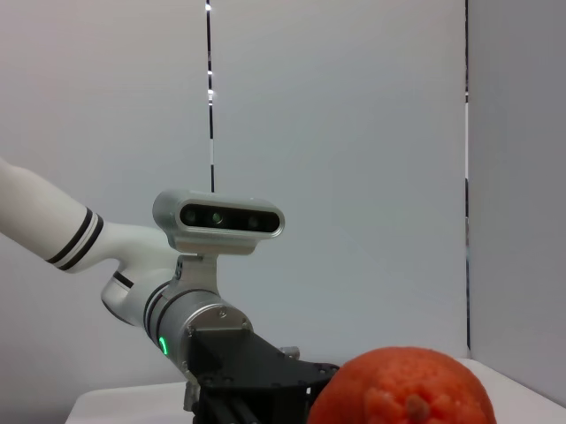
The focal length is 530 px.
**Work out how far the spot at (187,45) is from the camera's viewpoint. In centimeters, please.**
79 cm

**For this image, is the spot at (295,201) less than 140 cm away from the camera? Write 1 for yes and 0 for no.**
1

**depth from camera for the spot at (298,178)
In centimeters, please.**
82 cm

**Quick one: the spot at (53,22) or the spot at (70,251), which is farther out from the camera?**
the spot at (53,22)

